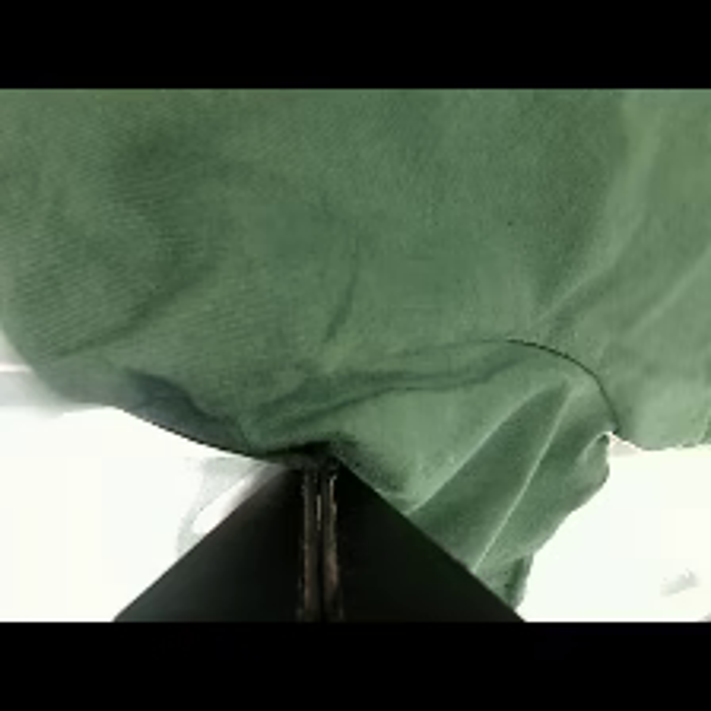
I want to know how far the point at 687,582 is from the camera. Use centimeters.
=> 44.8 cm.
